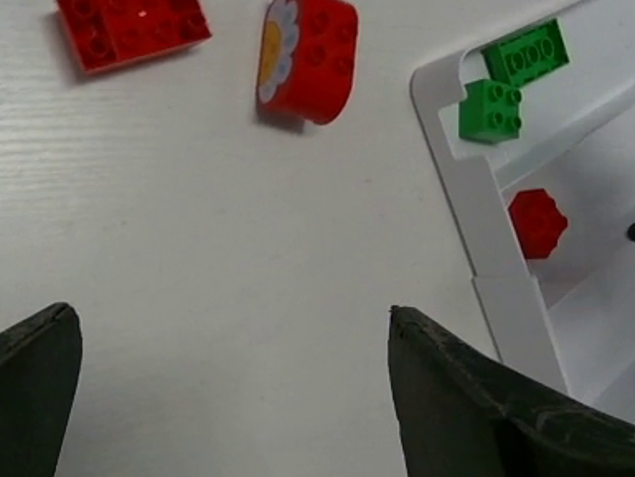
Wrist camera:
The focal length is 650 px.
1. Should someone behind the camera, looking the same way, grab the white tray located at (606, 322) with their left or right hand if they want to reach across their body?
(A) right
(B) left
B
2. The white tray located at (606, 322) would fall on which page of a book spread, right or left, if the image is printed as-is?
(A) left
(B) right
B
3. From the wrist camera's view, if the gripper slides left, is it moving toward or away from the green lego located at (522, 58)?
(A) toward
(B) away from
B
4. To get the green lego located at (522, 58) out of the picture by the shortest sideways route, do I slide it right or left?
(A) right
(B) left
A
